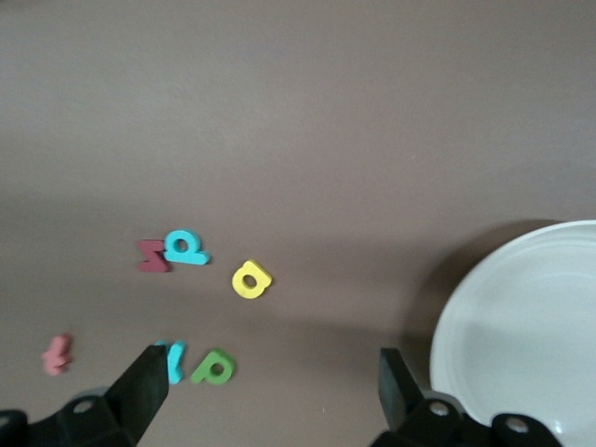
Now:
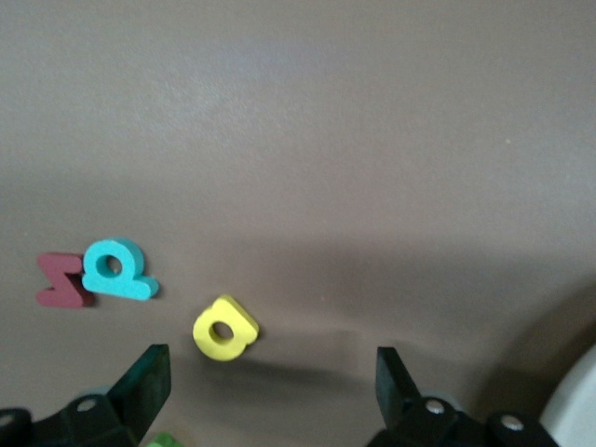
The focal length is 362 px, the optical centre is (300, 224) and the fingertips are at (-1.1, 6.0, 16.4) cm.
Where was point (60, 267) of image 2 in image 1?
[150, 248]
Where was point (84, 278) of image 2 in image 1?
[165, 254]
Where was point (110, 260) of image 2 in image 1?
[180, 241]
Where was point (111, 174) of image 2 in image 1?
[178, 190]
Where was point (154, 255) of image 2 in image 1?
[206, 238]
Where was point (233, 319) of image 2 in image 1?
[256, 273]
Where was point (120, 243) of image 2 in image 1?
[186, 231]
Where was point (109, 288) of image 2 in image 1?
[180, 258]
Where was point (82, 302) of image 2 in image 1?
[164, 268]
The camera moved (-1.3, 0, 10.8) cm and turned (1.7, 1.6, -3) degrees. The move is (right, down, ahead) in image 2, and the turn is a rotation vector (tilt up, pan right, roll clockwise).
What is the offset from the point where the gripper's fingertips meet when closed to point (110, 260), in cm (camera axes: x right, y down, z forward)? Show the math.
In image 1: (180, 241)
Lens distortion: small
Corrected for the turn = (180, 241) rotated by (-1.7, -1.6, 3) degrees = (167, 245)
Parallax in x = 167 − 110 = 57 px
Pixels from centre = 167 − 300 = -133 px
Depth = (focal length × move right − pixels from centre × move ahead) / parallax = (362 × (-1.3) − (-133) × 10.8) / 57 = (-470.6 − (-1436.4)) / 57 = 965.8 / 57 = 16.9 cm
Right of the camera = (x − centre x) × depth / focal length = (110 − 300) × 16.9 / 362 = -8.9 cm
Down from the camera = (y − centre y) × depth / focal length = (260 − 224) × 16.9 / 362 = 1.7 cm
Offset = (right, down, depth) − fingertips = (-8.9, 1.7, 16.9) − (-1.1, 6.0, 16.4) = (-7.8, -4.3, 0.5) cm
If I closed now, would that point be between the fingertips? no
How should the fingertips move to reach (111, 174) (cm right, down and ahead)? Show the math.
In image 1: (178, 190)
Lens distortion: small
Corrected for the turn = (178, 190) rotated by (-1.7, -1.6, 3) degrees = (169, 194)
Parallax in x = 169 − 111 = 58 px
Pixels from centre = 169 − 300 = -131 px
Depth = (focal length × move right − pixels from centre × move ahead) / parallax = (362 × (-1.3) − (-131) × 10.8) / 58 = (-470.6 − (-1414.8)) / 58 = 944.2 / 58 = 16.3 cm
Right of the camera ≈ -8.7 cm
Down from the camera ≈ -2.3 cm
Offset = (right, down, depth) − fingertips = (-8.7, -2.3, 16.3) − (-1.1, 6.0, 16.4) = (-7.6, -8.3, -0.1) cm
If I closed now, would that point be between the fingertips? no
